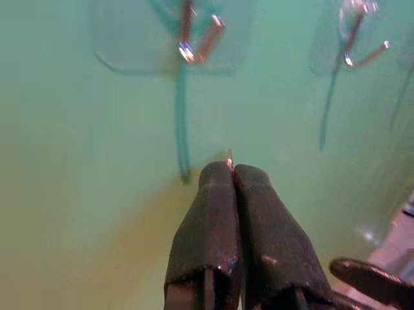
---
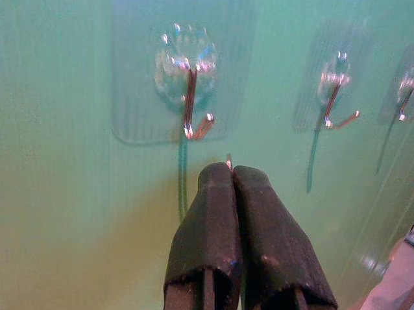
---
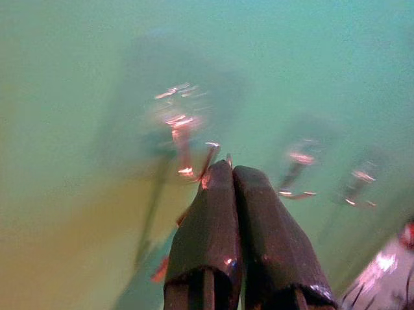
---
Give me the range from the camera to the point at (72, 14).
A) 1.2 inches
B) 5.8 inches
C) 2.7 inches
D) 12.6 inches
C
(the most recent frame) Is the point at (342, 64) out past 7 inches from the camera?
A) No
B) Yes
A
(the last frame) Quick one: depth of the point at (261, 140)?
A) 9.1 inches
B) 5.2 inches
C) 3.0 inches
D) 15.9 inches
B
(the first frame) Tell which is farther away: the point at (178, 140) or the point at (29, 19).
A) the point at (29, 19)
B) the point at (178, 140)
B
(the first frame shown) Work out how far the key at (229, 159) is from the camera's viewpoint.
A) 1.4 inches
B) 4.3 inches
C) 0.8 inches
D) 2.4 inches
B
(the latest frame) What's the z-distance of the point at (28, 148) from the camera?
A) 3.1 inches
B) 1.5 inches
A
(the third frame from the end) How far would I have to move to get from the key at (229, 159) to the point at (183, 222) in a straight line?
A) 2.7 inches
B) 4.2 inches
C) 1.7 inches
C
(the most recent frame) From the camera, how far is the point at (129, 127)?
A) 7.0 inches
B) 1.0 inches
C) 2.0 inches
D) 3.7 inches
D
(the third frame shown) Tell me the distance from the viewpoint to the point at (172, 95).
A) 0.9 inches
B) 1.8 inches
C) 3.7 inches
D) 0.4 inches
C
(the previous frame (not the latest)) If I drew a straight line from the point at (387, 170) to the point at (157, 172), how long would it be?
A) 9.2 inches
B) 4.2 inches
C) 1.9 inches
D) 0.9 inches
A
